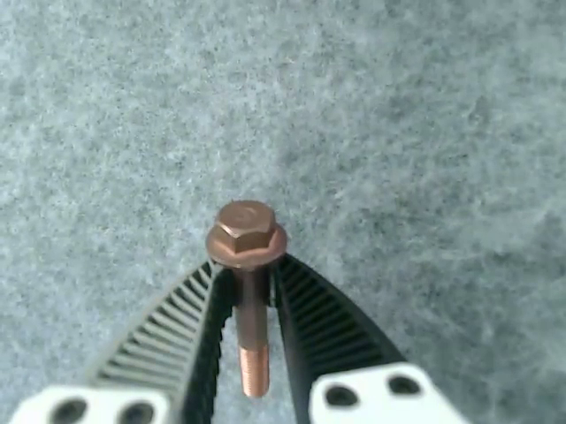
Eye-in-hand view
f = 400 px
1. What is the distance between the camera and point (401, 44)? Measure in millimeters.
About 158mm
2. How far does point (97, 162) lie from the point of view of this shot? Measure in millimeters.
About 170mm
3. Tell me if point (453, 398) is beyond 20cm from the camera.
No
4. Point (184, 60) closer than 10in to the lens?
Yes
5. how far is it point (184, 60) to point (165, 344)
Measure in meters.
About 0.12m
